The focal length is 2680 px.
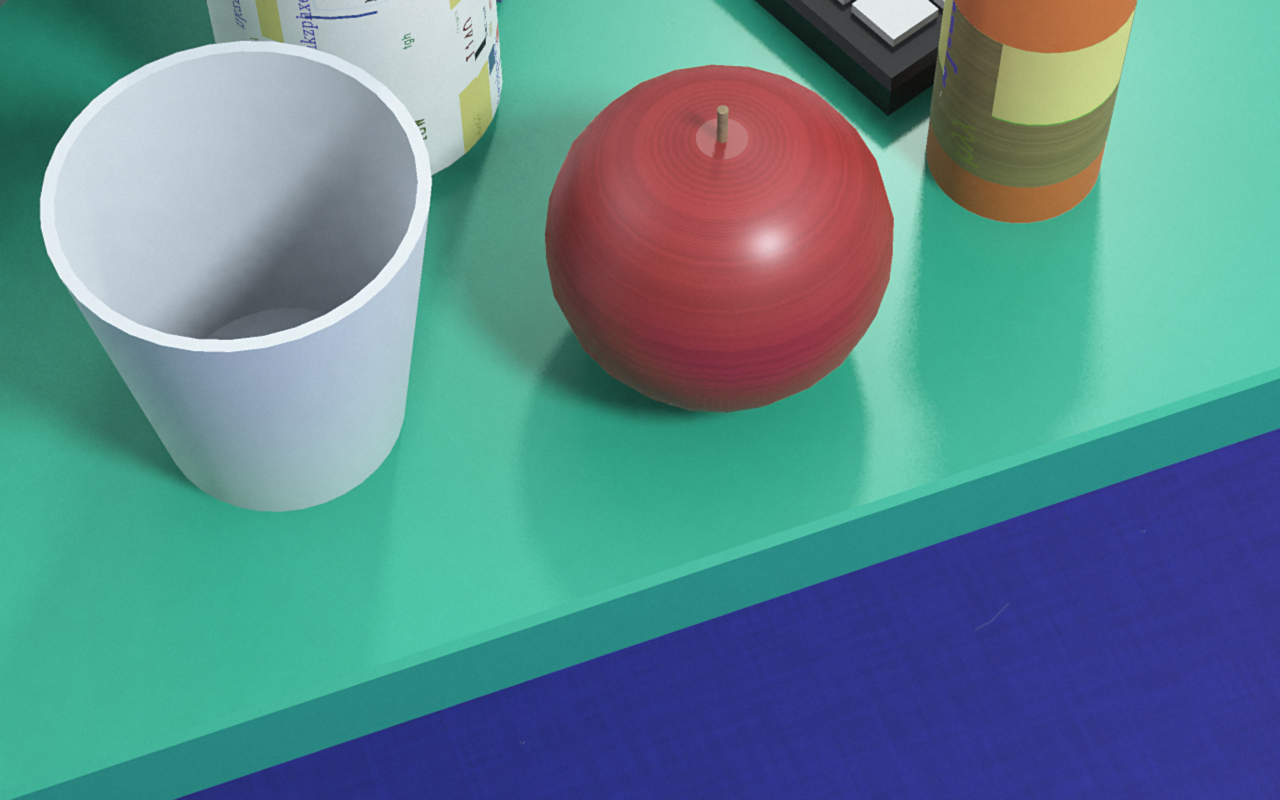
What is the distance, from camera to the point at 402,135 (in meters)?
0.595

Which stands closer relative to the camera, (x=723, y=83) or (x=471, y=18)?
(x=723, y=83)

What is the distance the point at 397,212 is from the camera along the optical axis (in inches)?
24.21

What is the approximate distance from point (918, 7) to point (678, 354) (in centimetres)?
14.8

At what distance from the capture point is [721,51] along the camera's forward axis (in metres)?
0.718

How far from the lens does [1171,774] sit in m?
1.304

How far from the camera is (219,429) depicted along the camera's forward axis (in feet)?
1.964

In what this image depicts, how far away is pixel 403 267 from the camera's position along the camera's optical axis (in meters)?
0.574

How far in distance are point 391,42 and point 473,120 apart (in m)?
0.051

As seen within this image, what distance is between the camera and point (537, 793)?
1301 mm

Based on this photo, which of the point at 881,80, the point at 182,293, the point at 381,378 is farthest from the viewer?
the point at 881,80

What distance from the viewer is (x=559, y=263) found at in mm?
621

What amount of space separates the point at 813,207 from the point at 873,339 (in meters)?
0.073

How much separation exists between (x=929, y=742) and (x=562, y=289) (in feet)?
2.413

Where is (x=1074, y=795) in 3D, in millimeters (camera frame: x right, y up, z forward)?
(210, -191, 1298)

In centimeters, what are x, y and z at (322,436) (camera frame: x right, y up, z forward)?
(-7.2, -0.8, 61.0)

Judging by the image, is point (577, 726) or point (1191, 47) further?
point (577, 726)

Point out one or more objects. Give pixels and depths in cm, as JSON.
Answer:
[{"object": "cup", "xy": [249, 248], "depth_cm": 65.1}]
